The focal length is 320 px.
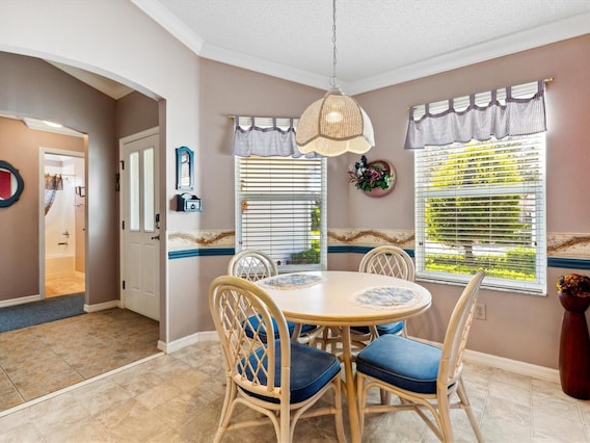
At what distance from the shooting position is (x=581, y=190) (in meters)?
2.23

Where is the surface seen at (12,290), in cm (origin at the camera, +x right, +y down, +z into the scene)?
(-370, 91, 419)

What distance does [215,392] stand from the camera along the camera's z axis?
212cm

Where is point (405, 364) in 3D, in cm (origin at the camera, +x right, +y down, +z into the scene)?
(53, 69, 153)

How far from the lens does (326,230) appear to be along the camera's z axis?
3.36 metres

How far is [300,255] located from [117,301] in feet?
8.46

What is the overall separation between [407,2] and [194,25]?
168 cm

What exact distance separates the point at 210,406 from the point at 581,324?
2.44m

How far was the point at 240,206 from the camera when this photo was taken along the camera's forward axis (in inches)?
125

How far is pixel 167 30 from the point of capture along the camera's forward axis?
2.71 m

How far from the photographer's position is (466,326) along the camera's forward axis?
146 centimetres

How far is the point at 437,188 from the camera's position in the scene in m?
2.87

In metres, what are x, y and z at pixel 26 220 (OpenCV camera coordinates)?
(-3.63, -0.01, 4.33)

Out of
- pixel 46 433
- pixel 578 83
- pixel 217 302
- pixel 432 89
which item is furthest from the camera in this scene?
pixel 432 89

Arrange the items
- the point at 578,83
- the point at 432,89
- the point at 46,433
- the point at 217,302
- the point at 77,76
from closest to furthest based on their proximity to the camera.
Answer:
the point at 217,302, the point at 46,433, the point at 578,83, the point at 432,89, the point at 77,76

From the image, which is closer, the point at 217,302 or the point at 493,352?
the point at 217,302

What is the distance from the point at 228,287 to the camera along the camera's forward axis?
1.36 meters

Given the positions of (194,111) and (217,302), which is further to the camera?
(194,111)

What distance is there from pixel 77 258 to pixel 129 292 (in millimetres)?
3155

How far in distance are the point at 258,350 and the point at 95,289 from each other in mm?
3199

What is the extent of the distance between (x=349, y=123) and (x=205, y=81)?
6.15 feet

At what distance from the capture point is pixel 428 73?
9.51 feet

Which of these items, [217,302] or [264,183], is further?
[264,183]
